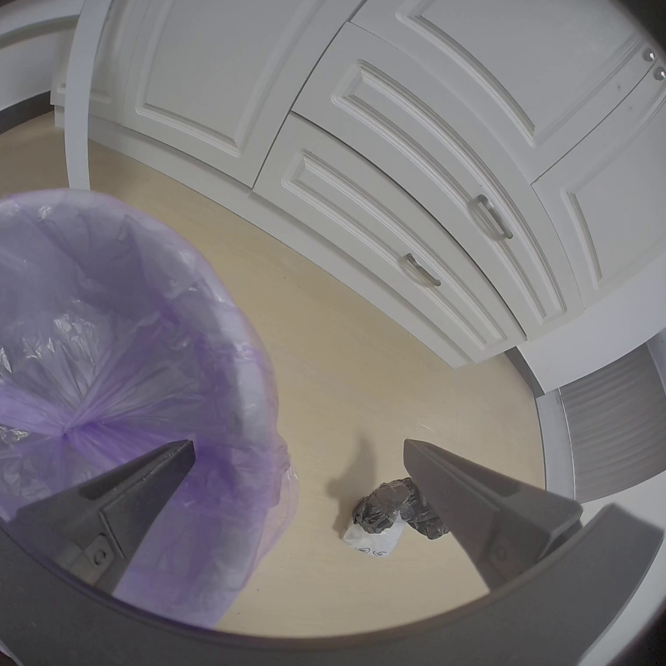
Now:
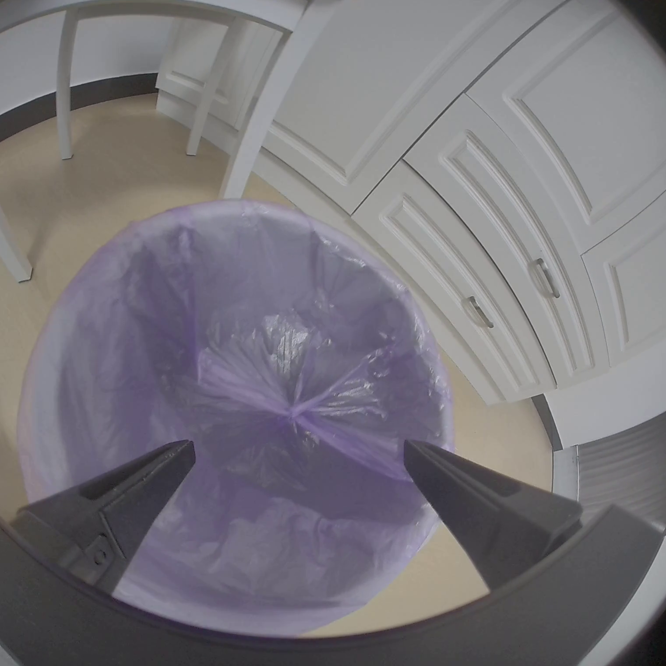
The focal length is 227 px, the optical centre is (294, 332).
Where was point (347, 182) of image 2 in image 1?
[239, 152]
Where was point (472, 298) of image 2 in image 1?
[409, 256]
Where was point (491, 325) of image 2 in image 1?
[439, 283]
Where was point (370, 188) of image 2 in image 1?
[264, 153]
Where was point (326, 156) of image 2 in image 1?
[212, 130]
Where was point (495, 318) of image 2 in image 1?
[440, 274]
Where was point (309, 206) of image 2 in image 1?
[209, 188]
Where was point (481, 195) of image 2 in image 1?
[392, 131]
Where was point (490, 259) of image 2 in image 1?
[420, 206]
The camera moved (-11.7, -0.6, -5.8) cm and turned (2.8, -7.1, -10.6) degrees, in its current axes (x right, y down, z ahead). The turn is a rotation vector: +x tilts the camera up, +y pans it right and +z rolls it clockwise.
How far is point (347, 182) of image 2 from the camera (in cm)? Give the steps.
In image 1: (239, 152)
Lens distortion: too large to triangulate
Depth ≈ 45.5 cm
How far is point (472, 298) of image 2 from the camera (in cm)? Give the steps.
In image 1: (409, 256)
Lens distortion: too large to triangulate
Depth ≈ 46.4 cm
